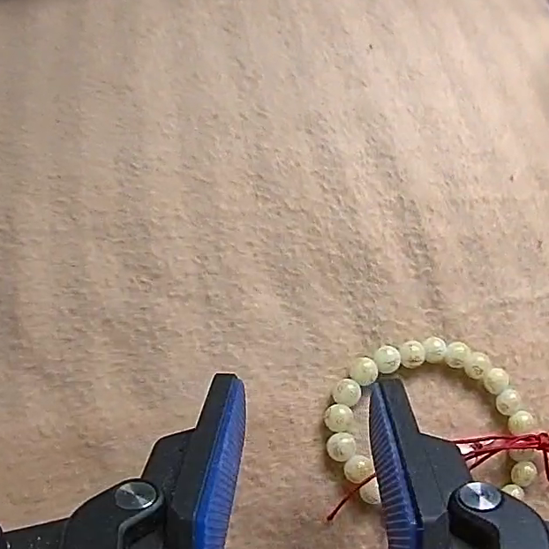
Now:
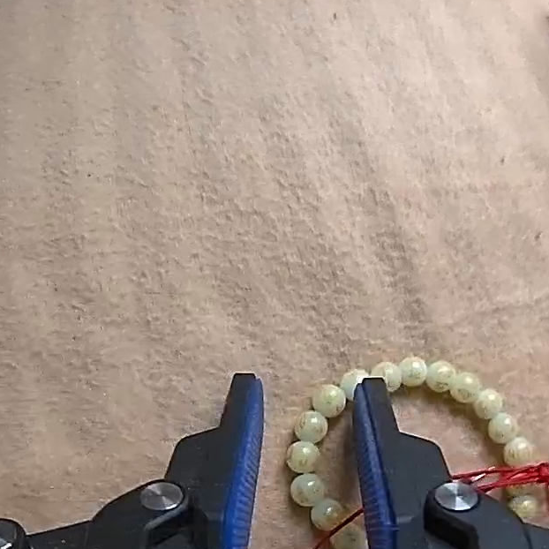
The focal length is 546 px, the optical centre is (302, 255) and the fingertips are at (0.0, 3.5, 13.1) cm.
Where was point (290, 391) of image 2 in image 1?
[328, 362]
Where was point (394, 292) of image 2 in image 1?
[417, 283]
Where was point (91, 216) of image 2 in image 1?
[159, 205]
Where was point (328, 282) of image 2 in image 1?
[363, 272]
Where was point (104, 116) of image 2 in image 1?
[170, 120]
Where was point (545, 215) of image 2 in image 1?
[546, 227]
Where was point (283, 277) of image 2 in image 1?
[325, 266]
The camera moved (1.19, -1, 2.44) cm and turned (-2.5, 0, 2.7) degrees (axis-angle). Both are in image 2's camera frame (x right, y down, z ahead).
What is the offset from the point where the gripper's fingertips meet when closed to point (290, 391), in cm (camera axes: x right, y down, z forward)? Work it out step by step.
In image 1: (328, 362)
Lens distortion: small
Without the rotation = (328, 362) rotated by (2.5, 0, -2.7) degrees = (332, 336)
Disparity in y = 336 - 391 = -55 px
Pixels from centre = 336 - 255 = 81 px
Depth = (focal length * move down - pixels from centre * move ahead) / disparity = (546 * (-1) - 81 * 2.44) / (-55) = (-546 - 197.64) / (-55) = -743.64 / (-55) = 13.5 cm
Right of the camera = (x - centre x) * depth / focal length = (290 - 302) * 13.5 / 546 = -0.3 cm
Down from the camera = (y - centre y) * depth / focal length = (391 - 255) * 13.5 / 546 = 3.4 cm
Offset = (right, down, depth) - fingertips = (-0.3, 3.4, 13.5) - (0.0, 3.5, 13.1) = (-0.3, -0.1, 0.4) cm
Is that point where the fingertips would close? yes
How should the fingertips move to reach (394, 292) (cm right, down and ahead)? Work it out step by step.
In image 1: (417, 283)
Lens distortion: small
Without the rotation = (417, 283) rotated by (2.5, 0, -2.7) degrees = (418, 254)
Disparity in y = 254 - 292 = -38 px
Pixels from centre = 254 - 255 = -1 px
Depth = (focal length * move down - pixels from centre * move ahead) / disparity = (546 * (-1) - (-1) * 2.44) / (-38) = (-546 - (-2.44)) / (-38) = -543.56 / (-38) = 14.3 cm
Right of the camera = (x - centre x) * depth / focal length = (394 - 302) * 14.3 / 546 = 2.4 cm
Down from the camera = (y - centre y) * depth / focal length = (292 - 255) * 14.3 / 546 = 1.0 cm
Offset = (right, down, depth) - fingertips = (2.4, 1.0, 14.3) - (0.0, 3.5, 13.1) = (2.4, -2.5, 1.2) cm
Is that point where the fingertips would close? no
